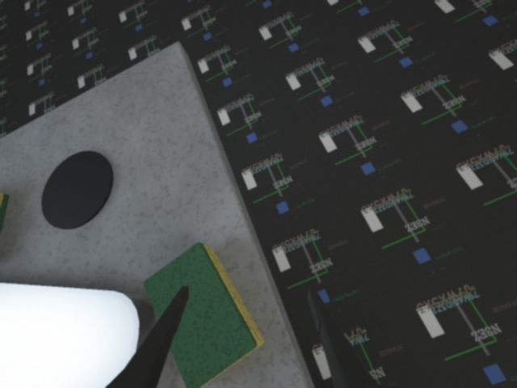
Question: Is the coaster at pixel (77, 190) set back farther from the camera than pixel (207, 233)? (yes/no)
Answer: yes

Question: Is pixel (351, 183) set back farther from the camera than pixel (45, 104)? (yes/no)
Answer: no

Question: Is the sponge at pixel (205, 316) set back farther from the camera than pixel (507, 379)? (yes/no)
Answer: no

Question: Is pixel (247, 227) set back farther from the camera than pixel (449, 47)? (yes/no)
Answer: no

